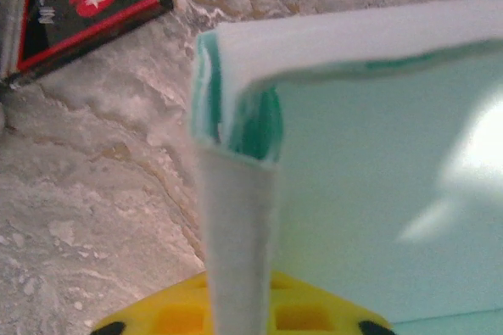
1. How far should you strafe to line up with the triangular sticker (cm)? Round it.
left by 6
2. From the camera, how far is the triangular sticker (cm)? Round it.
13
